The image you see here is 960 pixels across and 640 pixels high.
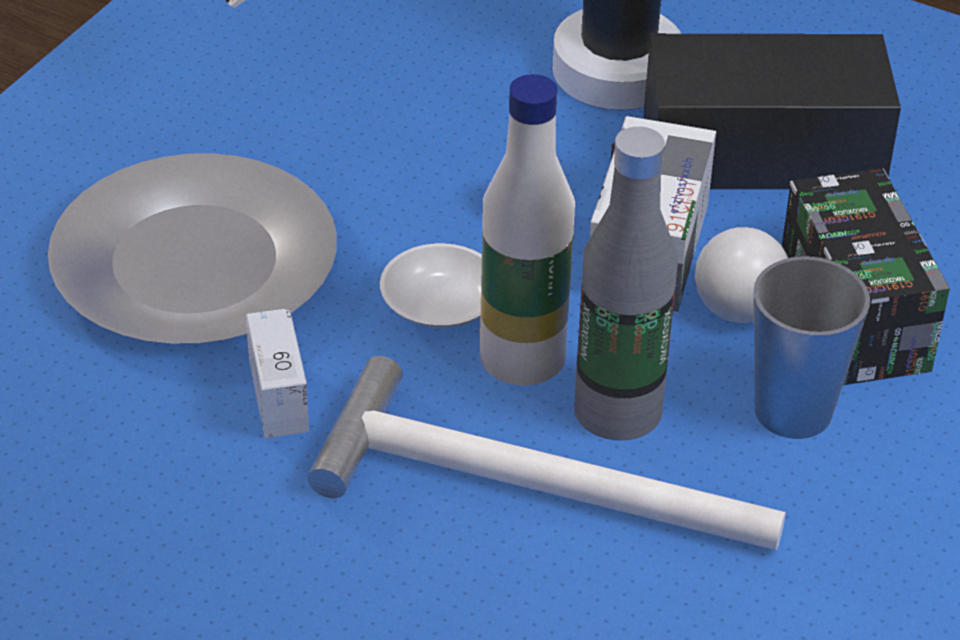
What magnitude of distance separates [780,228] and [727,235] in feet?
0.377

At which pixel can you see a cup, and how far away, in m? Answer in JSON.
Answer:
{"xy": [801, 358], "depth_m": 1.448}

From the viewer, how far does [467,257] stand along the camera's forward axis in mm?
1615

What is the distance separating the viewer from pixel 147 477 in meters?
1.476

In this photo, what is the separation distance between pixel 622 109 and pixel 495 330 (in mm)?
314

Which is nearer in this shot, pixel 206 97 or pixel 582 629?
pixel 582 629

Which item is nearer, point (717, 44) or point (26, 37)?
point (717, 44)

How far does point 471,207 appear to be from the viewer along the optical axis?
5.510ft

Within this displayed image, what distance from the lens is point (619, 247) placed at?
4.606 feet

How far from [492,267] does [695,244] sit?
0.709 ft

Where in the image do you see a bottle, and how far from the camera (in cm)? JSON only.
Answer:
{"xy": [627, 298], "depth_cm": 141.9}

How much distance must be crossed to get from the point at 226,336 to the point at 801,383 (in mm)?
393

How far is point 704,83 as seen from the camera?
1.664 m

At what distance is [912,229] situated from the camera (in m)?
1.547

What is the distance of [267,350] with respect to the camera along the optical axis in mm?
1498

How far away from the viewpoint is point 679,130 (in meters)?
1.636

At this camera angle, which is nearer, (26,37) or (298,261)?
(298,261)

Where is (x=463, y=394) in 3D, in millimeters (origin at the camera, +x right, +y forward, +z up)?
(-11, 1537, -51)

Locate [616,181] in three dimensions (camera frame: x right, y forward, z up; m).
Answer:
(0.084, 1.384, 0.085)
